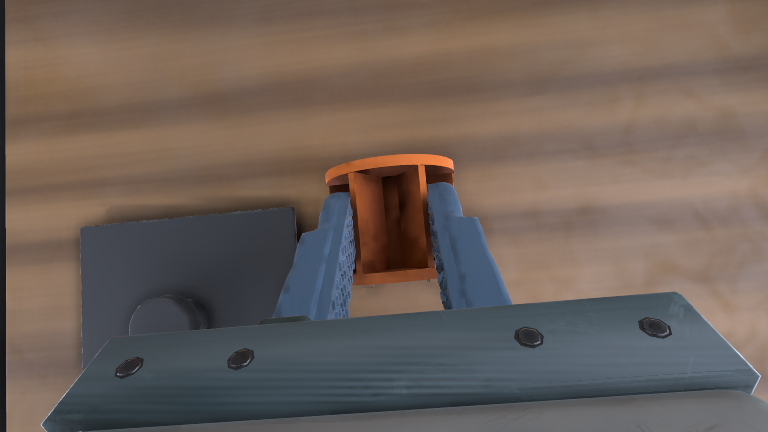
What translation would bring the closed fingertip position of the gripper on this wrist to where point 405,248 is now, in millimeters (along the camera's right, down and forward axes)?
(6, 16, 0)

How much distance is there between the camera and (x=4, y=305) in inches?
9.56

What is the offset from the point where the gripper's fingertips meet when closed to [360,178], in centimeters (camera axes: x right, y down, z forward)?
(-1.2, -1.2, -0.7)

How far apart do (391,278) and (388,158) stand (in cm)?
4.4

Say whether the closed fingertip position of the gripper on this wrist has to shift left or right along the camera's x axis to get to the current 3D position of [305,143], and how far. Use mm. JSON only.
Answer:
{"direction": "left", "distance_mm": 48}

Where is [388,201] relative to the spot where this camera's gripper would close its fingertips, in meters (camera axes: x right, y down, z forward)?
(-0.001, -0.003, 0.004)

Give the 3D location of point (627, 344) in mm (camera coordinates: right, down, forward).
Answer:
(39, 21, 65)

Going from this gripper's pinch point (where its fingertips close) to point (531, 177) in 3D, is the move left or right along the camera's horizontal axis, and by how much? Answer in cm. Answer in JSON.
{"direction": "right", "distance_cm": 7.8}

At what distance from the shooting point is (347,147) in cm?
22.7

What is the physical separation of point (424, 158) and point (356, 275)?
0.168 feet

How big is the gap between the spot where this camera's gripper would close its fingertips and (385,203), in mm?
5

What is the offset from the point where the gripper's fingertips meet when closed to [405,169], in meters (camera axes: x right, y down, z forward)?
(0.006, -0.016, -0.005)

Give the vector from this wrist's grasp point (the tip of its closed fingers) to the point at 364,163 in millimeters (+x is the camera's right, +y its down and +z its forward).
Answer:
(-10, -17, -12)

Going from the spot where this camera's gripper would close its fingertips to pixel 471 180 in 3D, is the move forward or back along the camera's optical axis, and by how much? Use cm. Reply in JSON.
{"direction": "forward", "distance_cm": 5.7}

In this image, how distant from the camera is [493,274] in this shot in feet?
0.34

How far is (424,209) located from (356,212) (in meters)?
0.03

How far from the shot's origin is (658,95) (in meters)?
0.22

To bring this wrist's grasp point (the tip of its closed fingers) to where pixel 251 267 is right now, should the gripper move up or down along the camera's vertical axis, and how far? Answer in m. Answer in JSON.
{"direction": "down", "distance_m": 0.030}

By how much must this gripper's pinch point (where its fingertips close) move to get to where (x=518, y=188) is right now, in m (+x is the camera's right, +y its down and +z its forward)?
(0.070, -0.012, 0.055)

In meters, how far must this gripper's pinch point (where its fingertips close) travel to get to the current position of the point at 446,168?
0.03
